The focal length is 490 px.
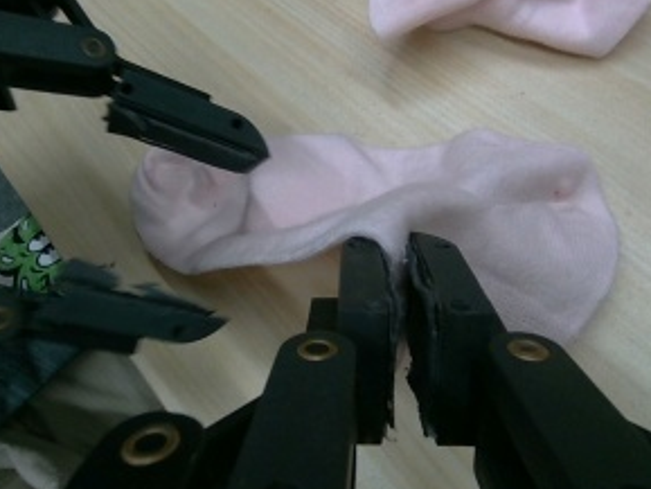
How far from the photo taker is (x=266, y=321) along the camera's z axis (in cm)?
16.6

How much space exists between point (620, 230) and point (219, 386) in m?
0.14

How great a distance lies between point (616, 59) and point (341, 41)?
0.332 feet

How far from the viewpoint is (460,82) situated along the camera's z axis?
0.576ft

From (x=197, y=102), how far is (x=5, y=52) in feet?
0.14

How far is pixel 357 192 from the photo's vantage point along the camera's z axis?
0.16 metres

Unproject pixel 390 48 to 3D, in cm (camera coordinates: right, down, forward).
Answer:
(2.6, -7.6, 18.9)

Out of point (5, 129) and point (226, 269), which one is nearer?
point (226, 269)

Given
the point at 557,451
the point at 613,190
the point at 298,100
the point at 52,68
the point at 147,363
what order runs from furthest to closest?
the point at 298,100 > the point at 147,363 > the point at 613,190 > the point at 52,68 > the point at 557,451

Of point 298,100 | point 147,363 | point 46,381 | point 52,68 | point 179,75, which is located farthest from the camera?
point 46,381

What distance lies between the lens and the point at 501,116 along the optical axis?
16.7 centimetres

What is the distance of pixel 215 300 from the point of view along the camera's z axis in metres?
0.17

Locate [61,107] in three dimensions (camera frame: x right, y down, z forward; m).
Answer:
(-0.117, -0.061, 0.223)

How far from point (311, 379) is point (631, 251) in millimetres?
122

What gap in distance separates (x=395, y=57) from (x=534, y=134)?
0.202 ft

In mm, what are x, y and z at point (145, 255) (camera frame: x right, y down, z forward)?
(-67, 4, 187)

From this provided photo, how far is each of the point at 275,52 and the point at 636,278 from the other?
0.515 feet

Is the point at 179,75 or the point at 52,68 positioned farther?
the point at 179,75

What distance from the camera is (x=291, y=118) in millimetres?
190

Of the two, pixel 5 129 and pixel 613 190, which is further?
pixel 5 129

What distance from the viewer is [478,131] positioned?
0.16m

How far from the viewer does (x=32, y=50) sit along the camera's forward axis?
10.9 cm

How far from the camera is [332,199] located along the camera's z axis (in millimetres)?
163
